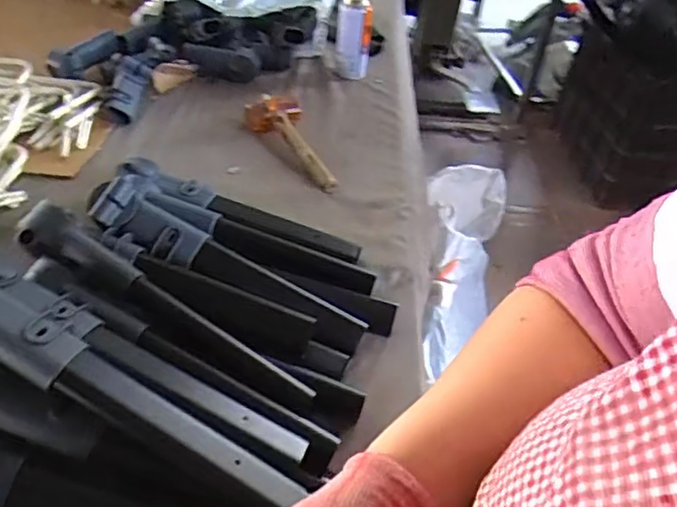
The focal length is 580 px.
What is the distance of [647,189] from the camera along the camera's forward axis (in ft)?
7.600

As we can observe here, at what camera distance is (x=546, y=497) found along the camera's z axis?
233mm

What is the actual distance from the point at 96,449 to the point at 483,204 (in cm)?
97.1

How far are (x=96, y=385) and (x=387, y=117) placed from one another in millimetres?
831

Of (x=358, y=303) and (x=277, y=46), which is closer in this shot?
(x=358, y=303)

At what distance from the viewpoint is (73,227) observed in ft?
2.113

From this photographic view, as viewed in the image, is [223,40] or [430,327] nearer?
[430,327]

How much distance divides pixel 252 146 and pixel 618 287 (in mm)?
793

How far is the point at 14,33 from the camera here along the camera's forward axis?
146.6 centimetres

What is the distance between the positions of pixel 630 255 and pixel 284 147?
75.4cm

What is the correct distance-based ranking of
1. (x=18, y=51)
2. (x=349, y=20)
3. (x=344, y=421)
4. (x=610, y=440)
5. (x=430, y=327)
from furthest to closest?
(x=18, y=51), (x=349, y=20), (x=430, y=327), (x=344, y=421), (x=610, y=440)

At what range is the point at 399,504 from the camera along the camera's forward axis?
31.3 cm

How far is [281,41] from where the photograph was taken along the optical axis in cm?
129.3

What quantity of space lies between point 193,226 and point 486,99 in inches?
87.06

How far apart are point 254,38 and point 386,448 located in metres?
1.148

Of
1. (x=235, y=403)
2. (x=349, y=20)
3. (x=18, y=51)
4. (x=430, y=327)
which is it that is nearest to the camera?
(x=235, y=403)

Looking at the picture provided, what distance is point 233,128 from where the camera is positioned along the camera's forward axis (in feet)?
3.653

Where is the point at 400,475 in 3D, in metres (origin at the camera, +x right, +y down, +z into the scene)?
(0.032, 0.116, 0.319)

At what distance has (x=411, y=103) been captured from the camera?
121.7 cm

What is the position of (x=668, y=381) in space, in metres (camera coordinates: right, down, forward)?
(0.110, 0.042, 0.209)

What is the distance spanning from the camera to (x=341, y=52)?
4.111 feet

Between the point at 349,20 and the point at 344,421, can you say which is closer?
the point at 344,421

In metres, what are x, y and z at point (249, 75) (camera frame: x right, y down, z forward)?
(-0.195, -0.390, 1.227)
